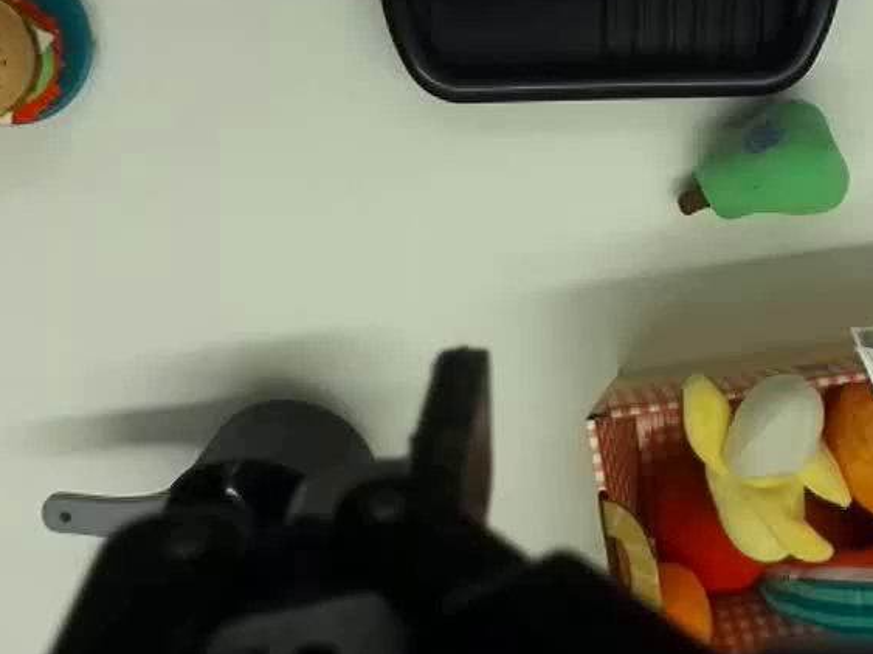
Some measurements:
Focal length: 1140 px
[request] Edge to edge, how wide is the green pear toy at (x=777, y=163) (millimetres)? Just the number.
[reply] 86
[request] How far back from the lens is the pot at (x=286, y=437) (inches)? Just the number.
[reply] 25.8
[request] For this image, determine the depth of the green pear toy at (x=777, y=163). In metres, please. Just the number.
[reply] 0.639
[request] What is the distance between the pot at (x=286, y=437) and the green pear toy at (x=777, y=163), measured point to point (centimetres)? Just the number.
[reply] 32.2
